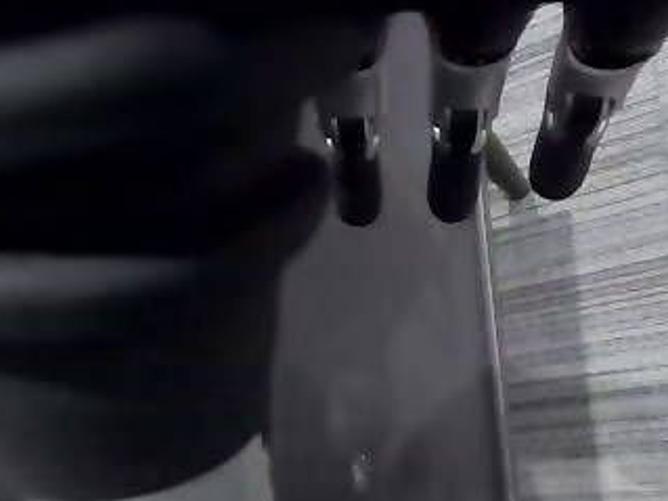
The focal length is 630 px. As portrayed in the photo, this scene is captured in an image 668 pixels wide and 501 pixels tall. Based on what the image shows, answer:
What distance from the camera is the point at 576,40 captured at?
0.111m

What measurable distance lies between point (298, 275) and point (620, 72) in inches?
5.01

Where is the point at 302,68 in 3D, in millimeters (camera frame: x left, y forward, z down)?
(3, 58, -15)

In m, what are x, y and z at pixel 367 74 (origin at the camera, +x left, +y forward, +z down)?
(-0.007, 0.133, -0.034)

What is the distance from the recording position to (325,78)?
2.60 inches

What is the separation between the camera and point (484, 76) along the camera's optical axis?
135mm

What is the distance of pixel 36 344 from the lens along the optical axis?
1.94 inches

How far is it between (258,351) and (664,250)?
2.033ft

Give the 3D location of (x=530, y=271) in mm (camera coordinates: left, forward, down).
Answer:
(-207, 663, 23)

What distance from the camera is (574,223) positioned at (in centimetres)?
65.0

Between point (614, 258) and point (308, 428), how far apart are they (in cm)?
50.0

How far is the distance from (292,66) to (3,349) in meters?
0.032

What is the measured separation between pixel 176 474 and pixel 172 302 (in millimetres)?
18

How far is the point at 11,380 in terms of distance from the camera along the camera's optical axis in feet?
0.166

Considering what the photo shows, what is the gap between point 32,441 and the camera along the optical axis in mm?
54

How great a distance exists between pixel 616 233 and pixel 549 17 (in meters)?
0.248

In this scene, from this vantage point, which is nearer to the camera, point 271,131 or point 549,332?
point 271,131

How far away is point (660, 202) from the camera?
610 millimetres

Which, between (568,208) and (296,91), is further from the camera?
(568,208)

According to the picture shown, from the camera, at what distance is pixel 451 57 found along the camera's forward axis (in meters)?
0.112
